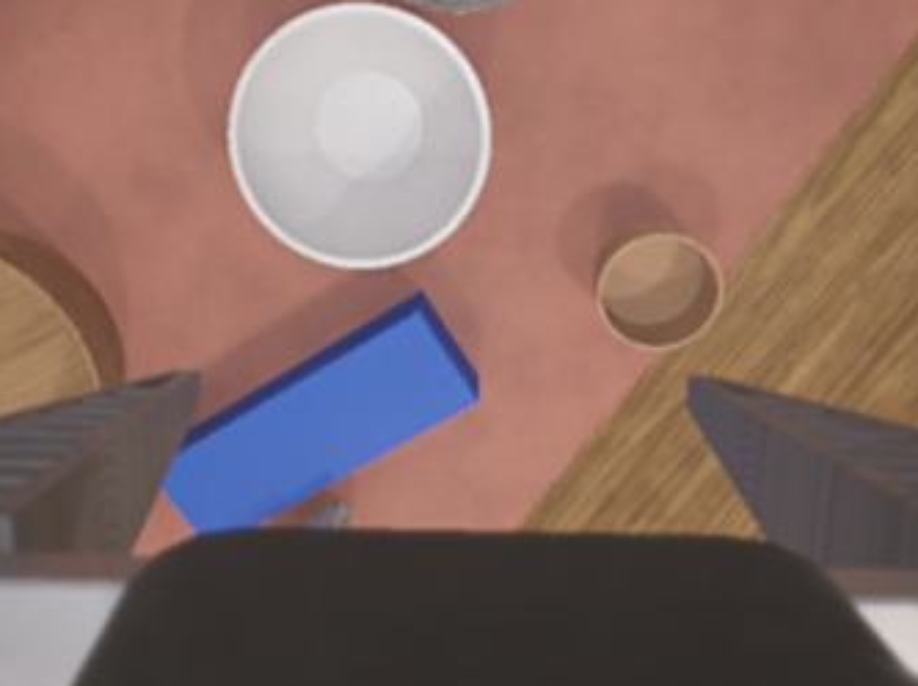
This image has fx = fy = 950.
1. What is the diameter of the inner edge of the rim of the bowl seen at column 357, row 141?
Around 0.095m.
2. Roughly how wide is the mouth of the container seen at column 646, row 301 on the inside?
Around 0.047m.
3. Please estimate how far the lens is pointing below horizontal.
Around 70 degrees.
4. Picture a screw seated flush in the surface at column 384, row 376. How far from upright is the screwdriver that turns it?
Around 0 degrees.
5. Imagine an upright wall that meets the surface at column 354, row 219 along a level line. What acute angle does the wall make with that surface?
Around 39 degrees.
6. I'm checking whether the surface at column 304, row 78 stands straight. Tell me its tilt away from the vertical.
Around 44 degrees.
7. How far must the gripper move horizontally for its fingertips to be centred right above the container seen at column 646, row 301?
Around 0.095m.
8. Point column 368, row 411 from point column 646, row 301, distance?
Around 0.130m.
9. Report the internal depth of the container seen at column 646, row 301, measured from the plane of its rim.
Around 0.025m.
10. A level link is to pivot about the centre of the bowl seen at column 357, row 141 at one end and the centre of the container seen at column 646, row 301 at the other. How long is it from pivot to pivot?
Around 0.136m.
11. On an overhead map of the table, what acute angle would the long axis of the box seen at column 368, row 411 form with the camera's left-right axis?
Around 32 degrees.
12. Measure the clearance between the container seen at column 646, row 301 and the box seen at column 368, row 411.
Around 0.062m.
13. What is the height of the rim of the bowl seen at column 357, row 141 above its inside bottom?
Around 0.040m.
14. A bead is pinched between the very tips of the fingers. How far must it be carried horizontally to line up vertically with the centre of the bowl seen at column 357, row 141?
Around 0.042m.
